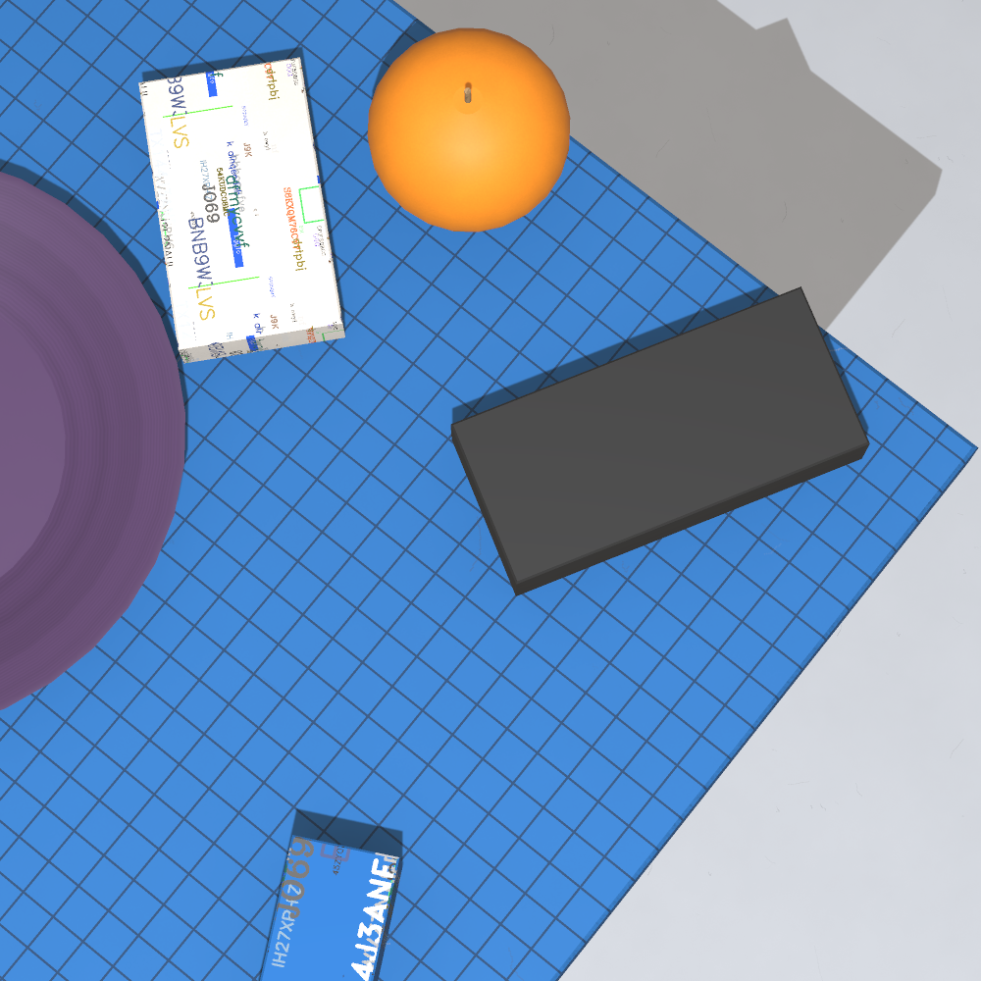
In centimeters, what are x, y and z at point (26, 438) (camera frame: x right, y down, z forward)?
(-17.8, -2.0, 117.7)

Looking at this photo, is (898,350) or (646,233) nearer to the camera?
(646,233)

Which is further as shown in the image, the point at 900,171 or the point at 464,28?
the point at 900,171

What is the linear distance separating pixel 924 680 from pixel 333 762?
0.924 meters

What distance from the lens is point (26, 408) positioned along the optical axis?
117.9cm

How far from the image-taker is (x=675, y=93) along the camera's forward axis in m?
2.095

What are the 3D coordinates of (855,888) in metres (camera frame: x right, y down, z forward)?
(0.236, 0.257, 1.985)

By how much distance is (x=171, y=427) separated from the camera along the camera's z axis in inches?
45.64

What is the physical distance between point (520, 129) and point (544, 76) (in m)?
0.028

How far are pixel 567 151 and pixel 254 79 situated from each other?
12.6 cm

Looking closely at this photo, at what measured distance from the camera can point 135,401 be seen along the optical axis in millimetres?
1167

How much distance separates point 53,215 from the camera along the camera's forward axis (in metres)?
1.177

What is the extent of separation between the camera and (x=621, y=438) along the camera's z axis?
3.775 feet

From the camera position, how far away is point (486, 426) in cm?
115.2

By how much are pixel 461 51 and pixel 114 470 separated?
20.5 centimetres

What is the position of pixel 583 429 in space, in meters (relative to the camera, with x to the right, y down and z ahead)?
(0.035, -0.023, 1.152)

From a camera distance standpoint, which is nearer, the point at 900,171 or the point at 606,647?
the point at 606,647

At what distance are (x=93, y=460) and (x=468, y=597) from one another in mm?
152

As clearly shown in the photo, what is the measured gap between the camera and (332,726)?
1.158 m

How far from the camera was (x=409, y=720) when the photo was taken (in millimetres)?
1158

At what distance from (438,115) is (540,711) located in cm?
22.6
